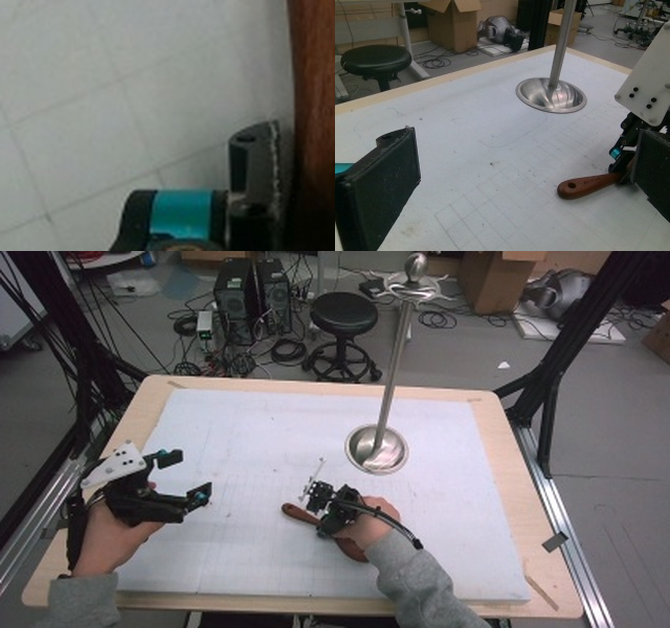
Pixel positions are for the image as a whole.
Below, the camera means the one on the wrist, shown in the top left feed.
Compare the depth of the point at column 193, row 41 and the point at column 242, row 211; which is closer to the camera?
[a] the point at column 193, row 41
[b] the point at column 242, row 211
b
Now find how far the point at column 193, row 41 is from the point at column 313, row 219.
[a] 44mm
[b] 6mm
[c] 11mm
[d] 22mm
a
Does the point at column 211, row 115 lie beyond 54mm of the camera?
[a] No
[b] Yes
b
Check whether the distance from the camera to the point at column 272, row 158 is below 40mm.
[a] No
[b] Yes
a
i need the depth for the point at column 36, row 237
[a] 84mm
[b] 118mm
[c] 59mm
b
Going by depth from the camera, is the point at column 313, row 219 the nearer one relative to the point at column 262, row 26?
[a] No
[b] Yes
b
